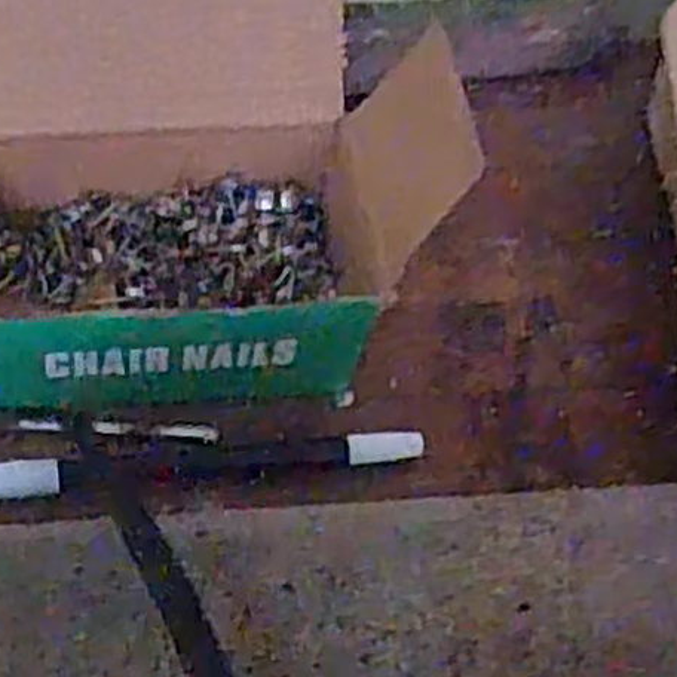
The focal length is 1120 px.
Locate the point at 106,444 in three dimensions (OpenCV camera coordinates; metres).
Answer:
(-0.067, 0.030, 0.319)

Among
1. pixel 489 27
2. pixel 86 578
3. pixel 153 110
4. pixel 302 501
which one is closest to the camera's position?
pixel 86 578

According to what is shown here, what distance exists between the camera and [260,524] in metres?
0.312

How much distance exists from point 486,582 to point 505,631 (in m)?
0.015

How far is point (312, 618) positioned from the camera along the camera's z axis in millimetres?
297

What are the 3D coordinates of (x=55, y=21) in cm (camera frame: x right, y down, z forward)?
(-8.5, -9.4, 34.1)

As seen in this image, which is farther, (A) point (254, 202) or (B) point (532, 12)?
(B) point (532, 12)

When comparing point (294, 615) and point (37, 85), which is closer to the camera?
point (294, 615)

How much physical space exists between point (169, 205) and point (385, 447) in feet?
0.343

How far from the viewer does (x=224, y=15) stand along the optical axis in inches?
13.93

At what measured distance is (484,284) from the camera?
1.306 feet

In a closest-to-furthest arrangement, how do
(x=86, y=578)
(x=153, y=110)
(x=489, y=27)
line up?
(x=86, y=578) → (x=153, y=110) → (x=489, y=27)

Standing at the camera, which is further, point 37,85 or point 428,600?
point 37,85

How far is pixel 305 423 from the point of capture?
340 millimetres

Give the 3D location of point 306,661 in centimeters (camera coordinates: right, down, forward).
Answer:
(-0.8, 8.5, 29.0)

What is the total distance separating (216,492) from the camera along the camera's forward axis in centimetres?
31.8

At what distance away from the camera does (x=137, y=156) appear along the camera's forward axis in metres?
0.362

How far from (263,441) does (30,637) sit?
0.301 ft

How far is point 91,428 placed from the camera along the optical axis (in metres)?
0.321

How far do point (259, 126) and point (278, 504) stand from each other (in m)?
0.122

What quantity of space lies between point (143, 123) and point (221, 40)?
0.034 metres

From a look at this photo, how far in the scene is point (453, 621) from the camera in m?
0.304

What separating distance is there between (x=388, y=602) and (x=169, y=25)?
184 mm
